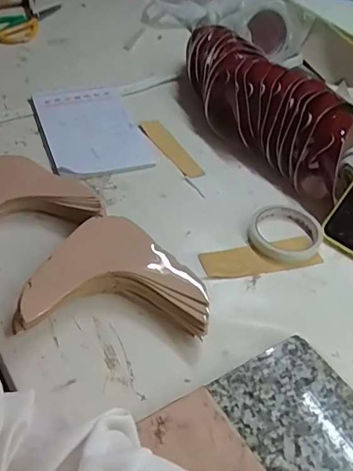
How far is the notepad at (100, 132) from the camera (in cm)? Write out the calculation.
Edges: (29, 100), (155, 164)
Actual size ≈ 21.7 cm
Apparent size = √((155 − 29)² + (164 − 100)²) = 141 px
Focal length ≈ 470 px
Depth = focal length × actual size ÷ apparent size = 470 × 21.7 ÷ 141 = 72.3 cm
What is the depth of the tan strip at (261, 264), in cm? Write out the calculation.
Edges: (204, 272), (317, 252)
Actual size ≈ 14.2 cm
Apparent size = √((317 − 204)² + (272 − 252)²) = 115 px
Depth = focal length × actual size ÷ apparent size = 470 × 14.2 ÷ 115 = 58.0 cm
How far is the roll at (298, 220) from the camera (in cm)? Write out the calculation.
Edges: (247, 234), (322, 234)
Actual size ≈ 9.6 cm
Apparent size = 322 − 247 = 75 px
Depth = focal length × actual size ÷ apparent size = 470 × 9.6 ÷ 75 = 60.2 cm
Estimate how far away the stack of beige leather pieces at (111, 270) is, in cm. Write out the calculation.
Edges: (19, 296), (209, 301)
Actual size ≈ 21.6 cm
Apparent size = √((209 − 19)² + (301 − 296)²) = 190 px
Depth = focal length × actual size ÷ apparent size = 470 × 21.6 ÷ 190 = 53.4 cm
